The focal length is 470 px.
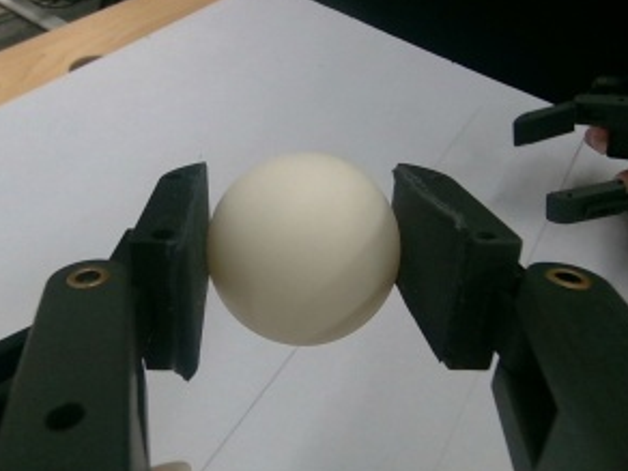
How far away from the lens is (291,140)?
382 millimetres

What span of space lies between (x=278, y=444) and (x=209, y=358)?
2.27 inches

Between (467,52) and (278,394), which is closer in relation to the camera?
(278,394)

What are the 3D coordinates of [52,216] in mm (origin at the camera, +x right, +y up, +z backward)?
(-170, 13, -289)

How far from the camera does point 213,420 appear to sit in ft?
0.751

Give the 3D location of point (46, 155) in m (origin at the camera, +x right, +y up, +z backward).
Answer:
(-0.194, 0.058, -0.322)

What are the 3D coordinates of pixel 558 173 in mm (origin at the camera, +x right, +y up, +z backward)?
(208, 53, -421)

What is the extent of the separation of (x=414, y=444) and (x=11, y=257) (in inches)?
9.91

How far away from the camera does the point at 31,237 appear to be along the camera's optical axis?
275 mm

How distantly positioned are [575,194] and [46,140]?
14.24 inches

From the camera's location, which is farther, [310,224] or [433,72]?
[433,72]

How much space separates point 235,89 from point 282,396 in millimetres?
281

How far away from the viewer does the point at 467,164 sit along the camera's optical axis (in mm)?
406

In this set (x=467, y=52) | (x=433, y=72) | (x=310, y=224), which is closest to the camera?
(x=310, y=224)

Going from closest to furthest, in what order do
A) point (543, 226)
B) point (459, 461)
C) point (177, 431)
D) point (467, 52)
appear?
point (177, 431) < point (459, 461) < point (543, 226) < point (467, 52)

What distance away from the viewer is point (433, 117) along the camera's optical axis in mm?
444

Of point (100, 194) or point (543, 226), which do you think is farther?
point (543, 226)

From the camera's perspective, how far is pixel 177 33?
1.510 feet

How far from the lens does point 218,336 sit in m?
0.259

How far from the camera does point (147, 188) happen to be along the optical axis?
319 mm

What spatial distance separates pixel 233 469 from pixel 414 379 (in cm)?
11.1

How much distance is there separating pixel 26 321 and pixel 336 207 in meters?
0.234

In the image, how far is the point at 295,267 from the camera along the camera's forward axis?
2.99 inches
